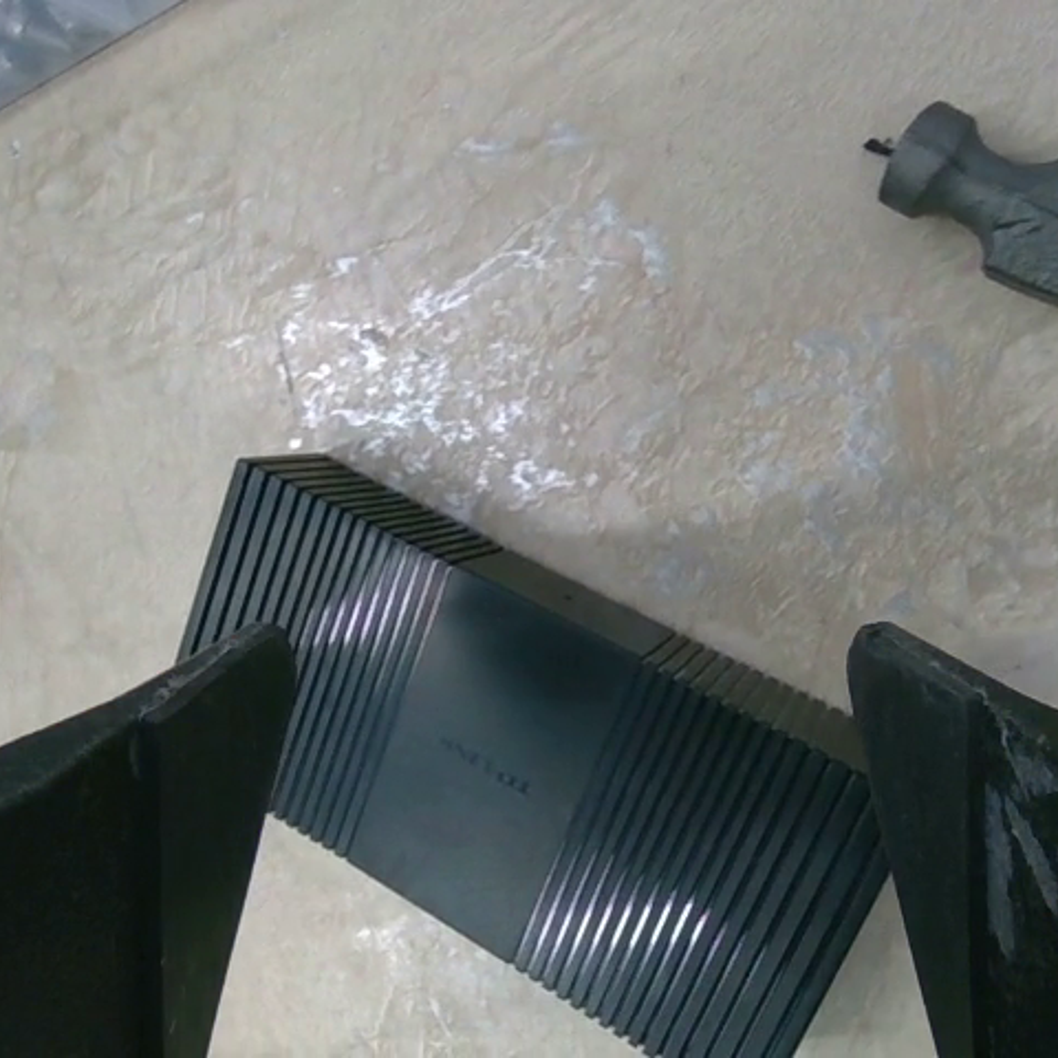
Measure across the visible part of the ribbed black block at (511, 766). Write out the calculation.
True size ≈ 13.6 cm
Edge pixels: (195, 610), (853, 936)
Apparent size = √((853 - 195)² + (936 - 610)²) = 734 px
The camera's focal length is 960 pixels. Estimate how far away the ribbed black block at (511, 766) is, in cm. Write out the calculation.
Depth = focal length · true size / apparent size = 960 · 13.6 / 734 = 17.8 cm
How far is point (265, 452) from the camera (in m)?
0.216
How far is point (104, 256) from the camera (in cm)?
22.7
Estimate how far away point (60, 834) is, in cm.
8.1
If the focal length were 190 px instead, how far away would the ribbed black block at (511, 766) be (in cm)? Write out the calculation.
Depth = focal length · true size / apparent size = 190 · 13.6 / 734 = 3.5 cm
